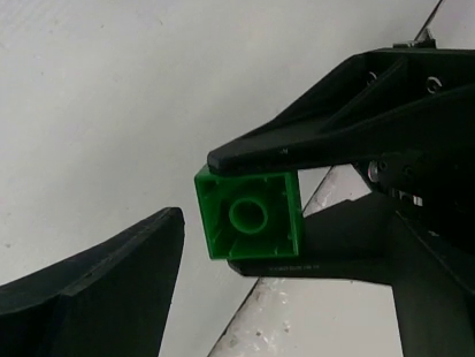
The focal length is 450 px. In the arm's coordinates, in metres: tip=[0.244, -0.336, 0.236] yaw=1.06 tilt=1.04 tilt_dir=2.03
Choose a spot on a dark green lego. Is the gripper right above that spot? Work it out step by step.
Dark green lego: pixel (251, 212)
Spot straight below the gripper: (274, 216)
Offset right in the image ≈ -0.003 m
Offset up in the image ≈ 0.001 m
Image right, in the arm's axes = (cos(yaw), sin(yaw)) = (cos(1.06), sin(1.06)) = (0.489, 0.872)
Image up, in the arm's axes = (-sin(yaw), cos(yaw)) = (-0.872, 0.489)
Move = offset right * image right + offset up * image up = -0.003 * (0.489, 0.872) + 0.001 * (-0.872, 0.489) = (-0.002, -0.002) m
New position = tip + move = (0.244, -0.336) + (-0.002, -0.002) = (0.242, -0.338) m
Distance to move = sqrt((-0.002)^2 + (-0.002)^2) = 0.003 m
Lined up (within 0.02 m)? 0.003 < 0.02, so yes
